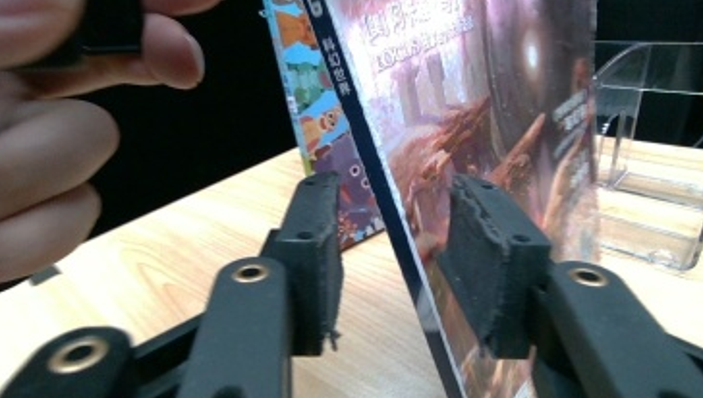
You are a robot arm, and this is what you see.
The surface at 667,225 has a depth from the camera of 324mm.
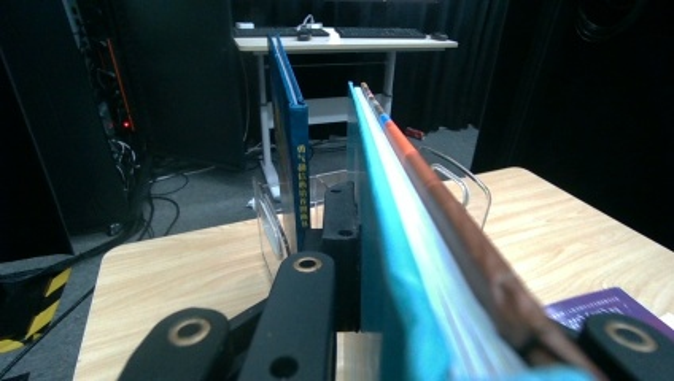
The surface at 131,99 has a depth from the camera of 1725mm.
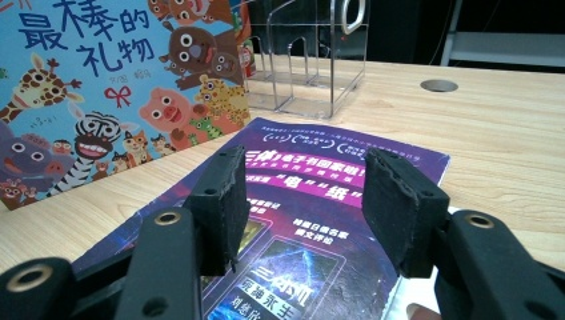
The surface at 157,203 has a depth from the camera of 219mm.
